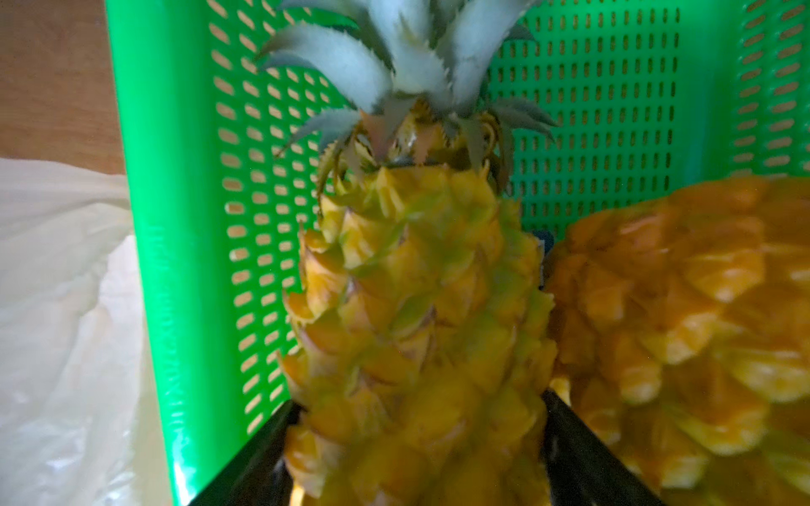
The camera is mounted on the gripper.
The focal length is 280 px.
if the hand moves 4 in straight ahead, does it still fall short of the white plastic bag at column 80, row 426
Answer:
no
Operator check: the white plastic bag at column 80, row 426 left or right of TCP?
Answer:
Easy: left.
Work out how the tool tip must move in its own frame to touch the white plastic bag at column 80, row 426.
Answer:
Go 0.234 m left, 0.105 m down and 0.063 m forward.
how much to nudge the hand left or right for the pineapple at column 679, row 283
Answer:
Maybe 0.072 m right.
